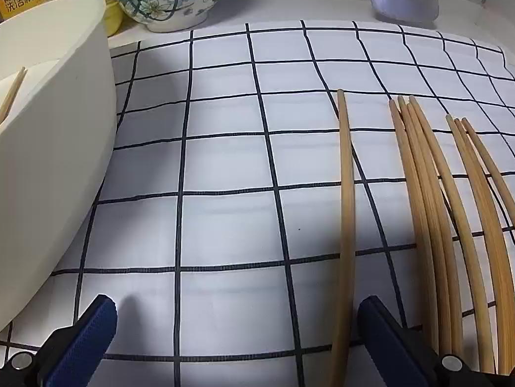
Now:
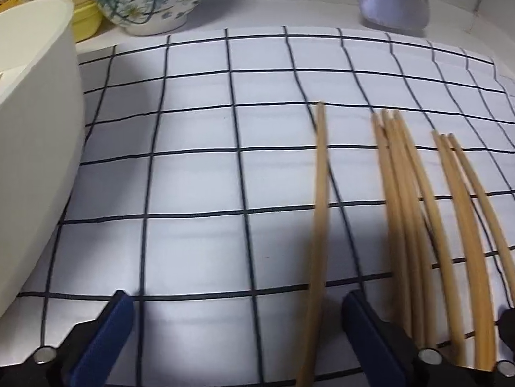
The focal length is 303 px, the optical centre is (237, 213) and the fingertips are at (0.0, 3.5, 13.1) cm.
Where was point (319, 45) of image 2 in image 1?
[336, 37]
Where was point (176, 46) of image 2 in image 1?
[200, 41]
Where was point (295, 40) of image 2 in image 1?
[313, 33]
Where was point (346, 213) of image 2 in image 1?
[370, 189]
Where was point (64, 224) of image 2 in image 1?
[100, 204]
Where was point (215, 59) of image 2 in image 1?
[238, 51]
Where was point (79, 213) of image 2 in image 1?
[114, 193]
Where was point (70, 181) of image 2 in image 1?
[105, 165]
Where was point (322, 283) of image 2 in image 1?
[352, 253]
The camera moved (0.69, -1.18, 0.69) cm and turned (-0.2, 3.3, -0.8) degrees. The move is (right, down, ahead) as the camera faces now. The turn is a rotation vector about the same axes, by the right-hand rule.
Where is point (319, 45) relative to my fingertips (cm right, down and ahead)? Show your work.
Same point in image 1: (336, 37)
Lens distortion: too large to triangulate
Depth by eye ≈ 20.9 cm
Right of the camera ≈ 6.5 cm
Down from the camera ≈ -13.4 cm
From the fingertips = (right, down, depth) - fingertips = (6.5, -13.4, 20.9) - (0.0, 3.5, 13.1) = (6.5, -16.9, 7.8) cm
Between the fingers? no
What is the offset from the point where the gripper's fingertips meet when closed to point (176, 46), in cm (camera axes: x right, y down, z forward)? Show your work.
Same point in image 1: (200, 41)
Lens distortion: too large to triangulate
Depth by eye ≈ 20.9 cm
Right of the camera ≈ -4.8 cm
Down from the camera ≈ -13.1 cm
From the fingertips = (right, down, depth) - fingertips = (-4.8, -13.1, 20.9) - (0.0, 3.5, 13.1) = (-4.8, -16.6, 7.8) cm
Between the fingers? no
